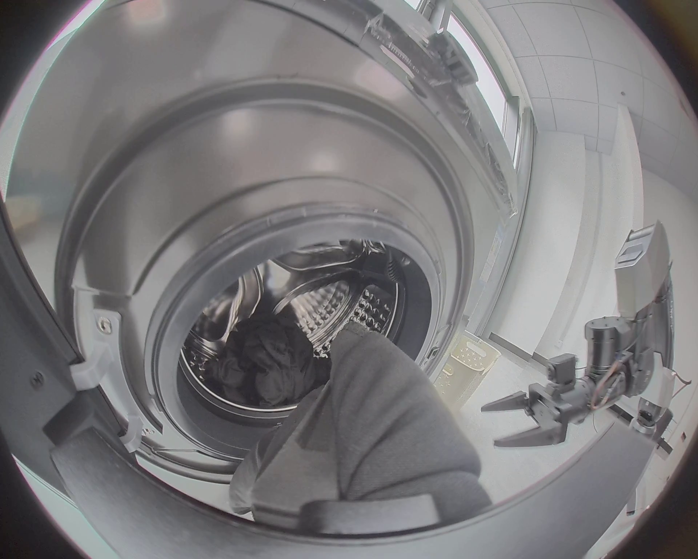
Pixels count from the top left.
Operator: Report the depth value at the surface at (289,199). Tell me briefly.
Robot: 0.097 m or so.
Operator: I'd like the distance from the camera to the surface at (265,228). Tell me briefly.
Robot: Approximately 0.093 m.
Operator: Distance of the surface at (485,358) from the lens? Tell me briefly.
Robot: 0.731 m, roughly.
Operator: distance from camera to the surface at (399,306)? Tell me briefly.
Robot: Approximately 0.296 m.
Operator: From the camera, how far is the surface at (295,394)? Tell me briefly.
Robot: Around 0.305 m.
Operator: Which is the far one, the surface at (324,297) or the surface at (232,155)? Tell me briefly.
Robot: Farther: the surface at (324,297)
